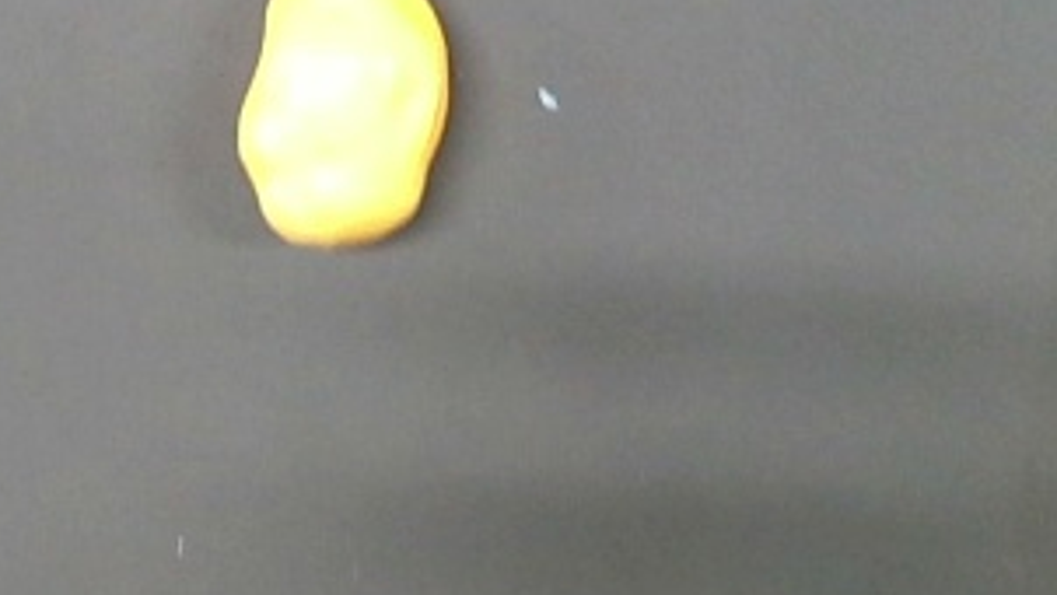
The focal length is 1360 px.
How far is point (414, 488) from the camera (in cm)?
50.7
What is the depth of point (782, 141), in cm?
46.6
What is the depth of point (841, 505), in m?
0.496
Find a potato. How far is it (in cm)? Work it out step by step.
Position in the image: (344, 96)
Endpoints: (251, 78), (444, 126)
Apparent size = √((444 - 251)² + (126 - 78)²) = 199 px
Physical size ≈ 6.4 cm
Depth = focal length · physical size / apparent size = 1360 · 6.4 / 199 = 43.7 cm
